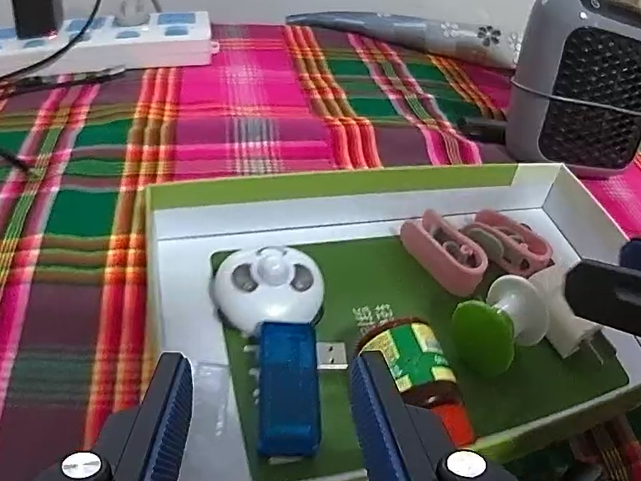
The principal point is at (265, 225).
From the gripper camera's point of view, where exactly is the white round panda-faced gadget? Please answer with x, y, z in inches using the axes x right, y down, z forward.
[0.1, 0.8, 8.2]
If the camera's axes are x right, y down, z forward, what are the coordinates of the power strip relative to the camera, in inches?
[-3.0, -6.3, 15.5]
